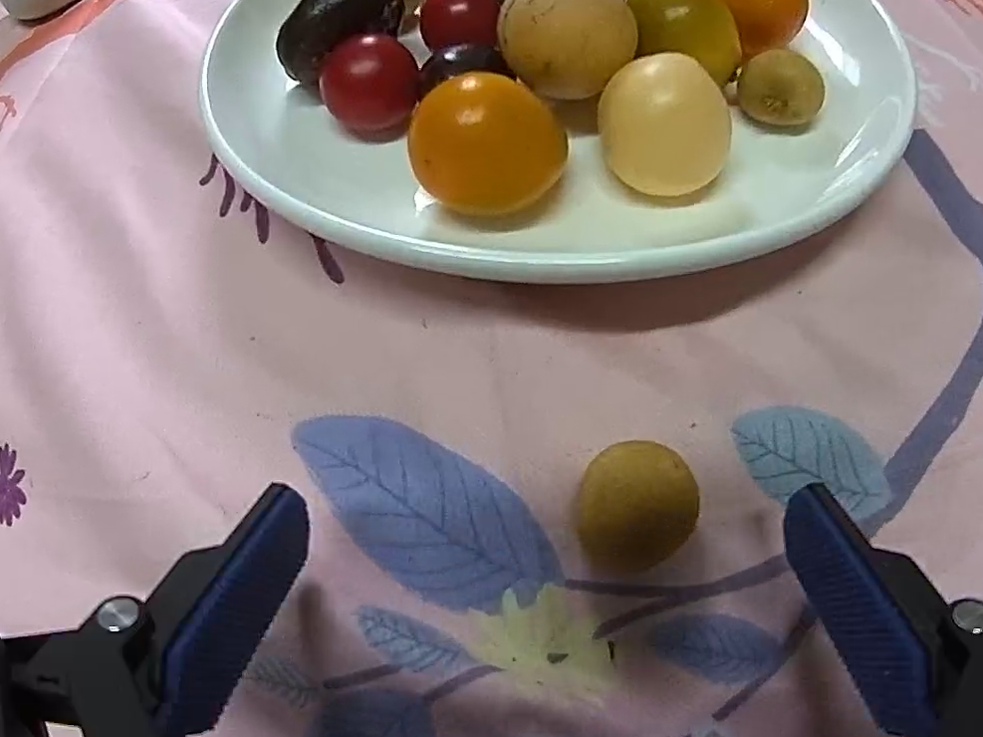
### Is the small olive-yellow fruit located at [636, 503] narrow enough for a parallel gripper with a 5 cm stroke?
yes

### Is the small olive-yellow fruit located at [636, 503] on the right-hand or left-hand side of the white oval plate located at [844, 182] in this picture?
left

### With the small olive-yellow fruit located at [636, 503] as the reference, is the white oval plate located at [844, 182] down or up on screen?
up

